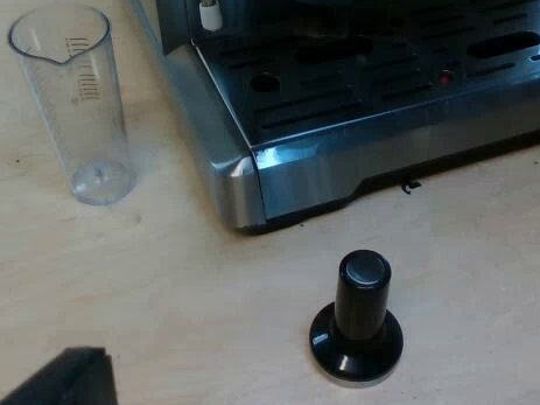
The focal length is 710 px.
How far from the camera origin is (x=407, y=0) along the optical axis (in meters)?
0.51

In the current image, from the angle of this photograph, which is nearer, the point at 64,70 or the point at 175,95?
the point at 64,70

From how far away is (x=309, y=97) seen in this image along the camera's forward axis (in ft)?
1.42

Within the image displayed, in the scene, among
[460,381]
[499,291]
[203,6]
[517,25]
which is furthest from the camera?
[517,25]

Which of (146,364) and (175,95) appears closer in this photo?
(146,364)

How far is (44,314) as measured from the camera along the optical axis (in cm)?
39.3

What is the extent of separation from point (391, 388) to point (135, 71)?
0.31 meters

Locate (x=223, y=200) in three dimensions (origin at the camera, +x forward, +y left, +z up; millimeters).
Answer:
(409, 27, 1)

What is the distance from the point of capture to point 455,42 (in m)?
0.47

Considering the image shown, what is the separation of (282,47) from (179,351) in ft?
0.69

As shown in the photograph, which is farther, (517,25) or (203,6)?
(517,25)

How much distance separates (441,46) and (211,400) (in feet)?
0.90

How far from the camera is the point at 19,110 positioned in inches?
20.18

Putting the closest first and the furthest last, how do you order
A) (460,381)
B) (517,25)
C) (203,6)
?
(460,381) → (203,6) → (517,25)

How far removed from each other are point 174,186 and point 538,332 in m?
0.24

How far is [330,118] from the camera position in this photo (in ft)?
1.37

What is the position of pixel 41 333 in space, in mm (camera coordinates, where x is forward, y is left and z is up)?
(385, 122, -70)

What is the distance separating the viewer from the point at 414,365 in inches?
14.42

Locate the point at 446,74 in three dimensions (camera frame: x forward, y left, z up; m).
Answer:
(0.451, -0.112, 0.082)

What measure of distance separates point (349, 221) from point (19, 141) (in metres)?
0.23

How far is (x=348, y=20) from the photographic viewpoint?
0.847 feet

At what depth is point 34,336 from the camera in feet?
1.26
